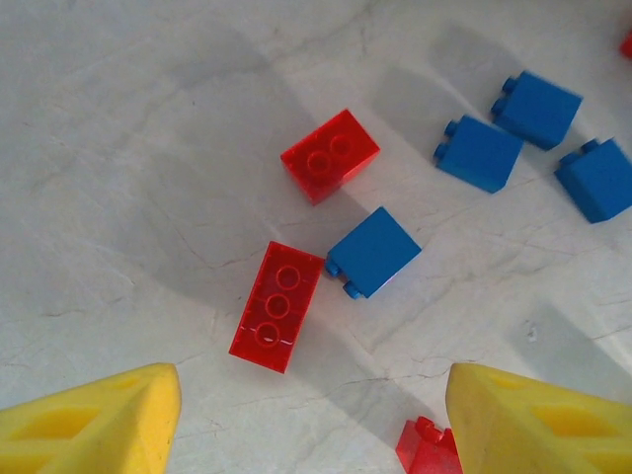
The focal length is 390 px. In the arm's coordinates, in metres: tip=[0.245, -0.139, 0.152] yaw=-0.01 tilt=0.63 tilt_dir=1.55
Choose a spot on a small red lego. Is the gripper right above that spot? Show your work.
Small red lego: at (326, 160)
Going straight down, the gripper lands at: (309, 340)
Offset right in the picture ≈ 0.009 m
Offset up in the picture ≈ 0.100 m
Picture right, in the arm's axes = (cos(yaw), sin(yaw)) = (cos(-0.01), sin(-0.01)) = (1.000, -0.010)
Picture up, in the arm's axes = (-sin(yaw), cos(yaw)) = (0.010, 1.000)
Move = offset right × picture right + offset up × picture up = 0.009 × (1.000, -0.010) + 0.100 × (0.010, 1.000) = (0.010, 0.100) m
Target = tip + move = (0.245, -0.139) + (0.010, 0.100) = (0.255, -0.039) m
Length of the move = √(0.010² + 0.100²) = 0.100 m
Lined up (within 0.02 m)? 0.100 ≥ 0.02, so no
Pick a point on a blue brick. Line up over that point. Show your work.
Blue brick: at (378, 247)
Going straight down, the gripper lands at: (309, 340)
Offset right in the picture ≈ 0.036 m
Offset up in the picture ≈ 0.049 m
Picture right, in the arm's axes = (cos(yaw), sin(yaw)) = (cos(-0.01), sin(-0.01)) = (1.000, -0.010)
Picture up, in the arm's axes = (-sin(yaw), cos(yaw)) = (0.010, 1.000)
Move = offset right × picture right + offset up × picture up = 0.036 × (1.000, -0.010) + 0.049 × (0.010, 1.000) = (0.036, 0.049) m
Target = tip + move = (0.245, -0.139) + (0.036, 0.049) = (0.281, -0.090) m
Length of the move = √(0.036² + 0.049²) = 0.061 m
Lined up before moving (within 0.02 m)? 0.061 ≥ 0.02, so no
